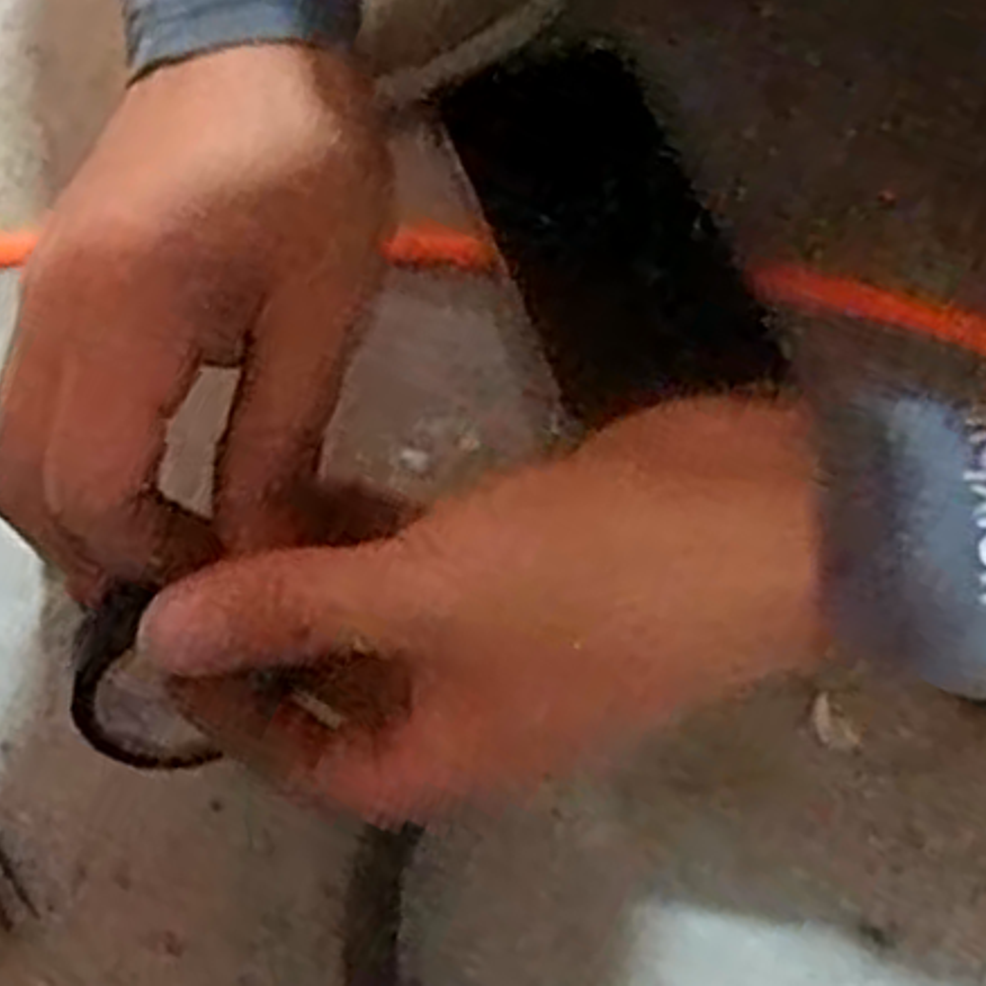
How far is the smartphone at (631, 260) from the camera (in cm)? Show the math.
Opposite edges: (529, 51), (678, 395)
Physical size across the view ≈ 13.1 cm
Apparent size = √((678 - 529)² + (395 - 51)²) = 375 px
Focal length ≈ 1530 px
Distance = focal length · physical size / apparent size = 1530 · 13.1 / 375 = 53.4 cm
